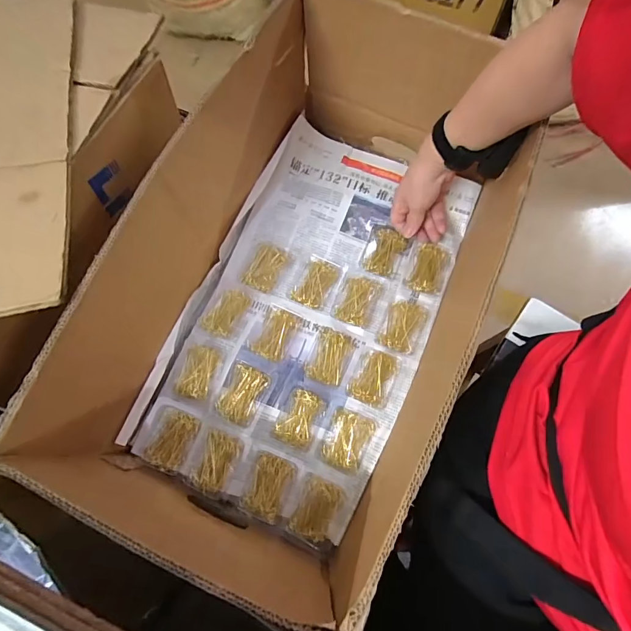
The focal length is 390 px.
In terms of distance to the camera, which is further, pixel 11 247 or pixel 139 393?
pixel 139 393

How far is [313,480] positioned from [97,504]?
0.248m

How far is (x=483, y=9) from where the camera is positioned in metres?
1.208

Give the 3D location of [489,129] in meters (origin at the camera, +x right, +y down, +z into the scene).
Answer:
(0.177, -0.188, 0.398)

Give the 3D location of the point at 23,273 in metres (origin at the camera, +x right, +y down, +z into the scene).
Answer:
(-0.251, -0.035, 0.348)

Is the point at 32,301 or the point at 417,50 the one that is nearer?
the point at 32,301

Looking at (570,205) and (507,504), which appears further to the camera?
(570,205)

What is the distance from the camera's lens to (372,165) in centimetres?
63.0

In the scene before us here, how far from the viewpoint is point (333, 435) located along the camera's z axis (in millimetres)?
519

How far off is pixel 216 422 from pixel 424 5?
142.6 centimetres

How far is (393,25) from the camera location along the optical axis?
0.466 m

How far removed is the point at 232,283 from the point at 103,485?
0.307 m

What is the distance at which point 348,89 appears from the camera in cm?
58.1

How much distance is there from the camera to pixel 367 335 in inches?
21.87

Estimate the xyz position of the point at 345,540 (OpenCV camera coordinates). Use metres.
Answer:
(0.036, 0.270, 0.457)

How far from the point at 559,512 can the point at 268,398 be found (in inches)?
13.70

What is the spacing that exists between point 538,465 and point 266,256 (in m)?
0.426

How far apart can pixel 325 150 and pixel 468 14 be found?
0.986 meters

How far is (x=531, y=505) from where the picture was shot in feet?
1.057

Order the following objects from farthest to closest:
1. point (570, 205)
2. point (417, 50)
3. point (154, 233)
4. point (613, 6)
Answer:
point (570, 205)
point (417, 50)
point (154, 233)
point (613, 6)

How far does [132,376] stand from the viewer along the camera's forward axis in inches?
18.42

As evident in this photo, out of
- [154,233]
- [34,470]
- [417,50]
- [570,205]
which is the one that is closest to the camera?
[34,470]

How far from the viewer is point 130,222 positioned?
14.80 inches
